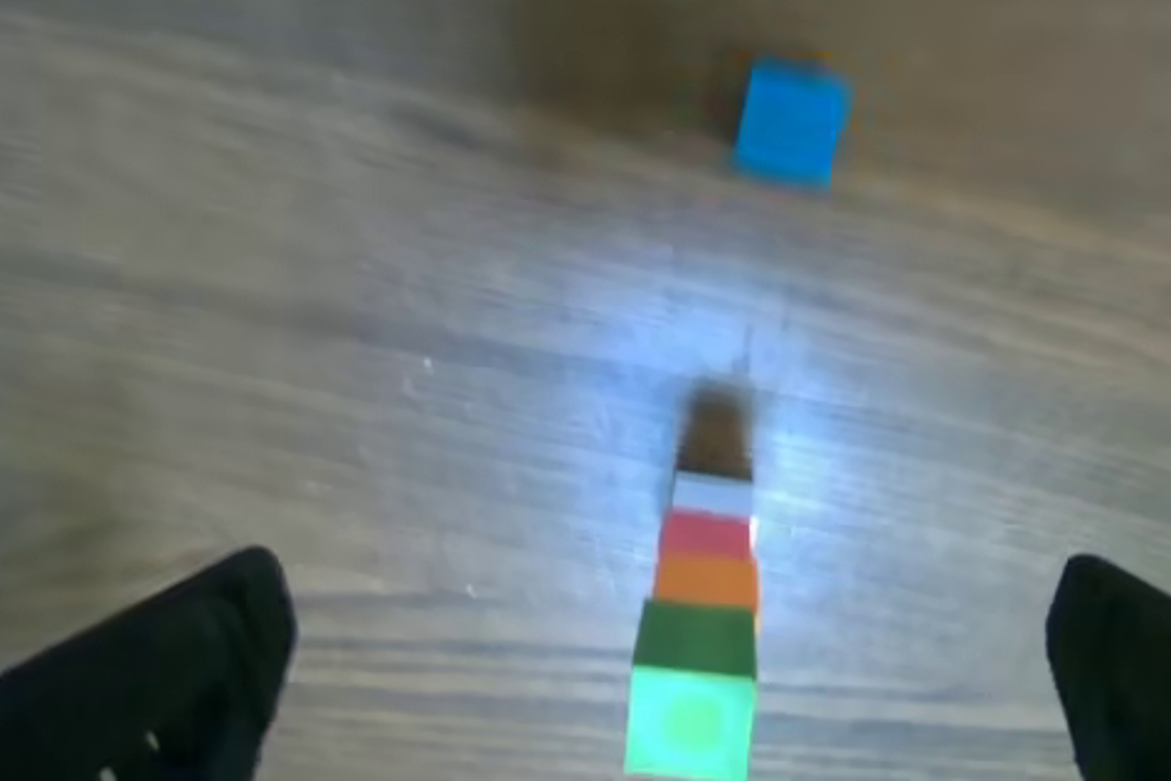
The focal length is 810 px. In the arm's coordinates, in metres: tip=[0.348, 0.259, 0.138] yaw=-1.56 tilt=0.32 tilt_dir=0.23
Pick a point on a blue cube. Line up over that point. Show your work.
Blue cube: pixel (790, 121)
Going straight down, the gripper lands at: (712, 353)
Error right in the image ~ 0.019 m
Error up in the image ~ 0.068 m
Image right, in the arm's axes = (cos(yaw), sin(yaw)) = (cos(-1.56), sin(-1.56)) = (0.011, -1.000)
Image up, in the arm's axes = (-sin(yaw), cos(yaw)) = (1.000, 0.011)
Move = error right * image right + error up * image up = 0.019 * (0.011, -1.000) + 0.068 * (1.000, 0.011) = (0.068, -0.018) m
Goal = tip + move = (0.348, 0.259) + (0.068, -0.018) = (0.416, 0.241) m
Distance to move = sqrt(0.068**2 + (-0.018)**2) = 0.070 m
Already lined up (within 0.02 m)? 0.070 >= 0.02, so no
